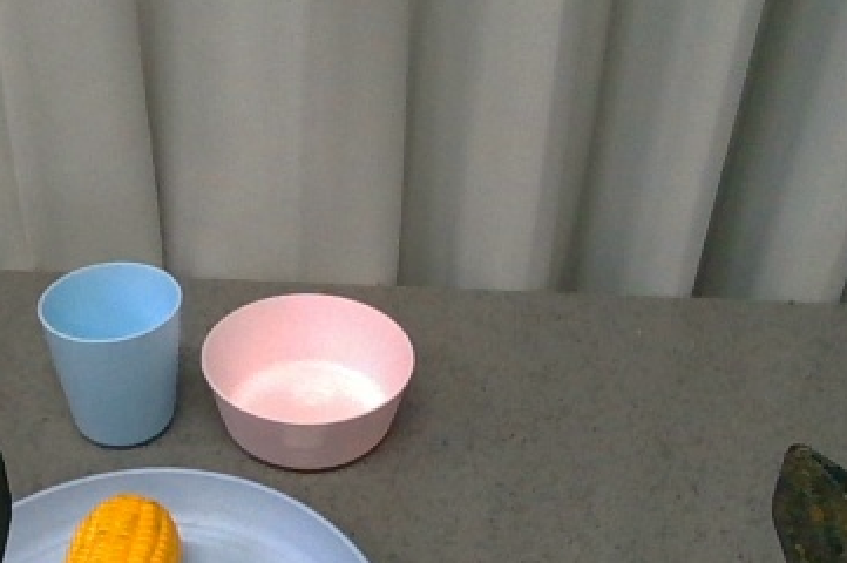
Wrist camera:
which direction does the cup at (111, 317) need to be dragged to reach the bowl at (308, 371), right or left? right
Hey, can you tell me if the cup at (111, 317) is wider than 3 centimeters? yes
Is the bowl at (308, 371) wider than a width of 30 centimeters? no
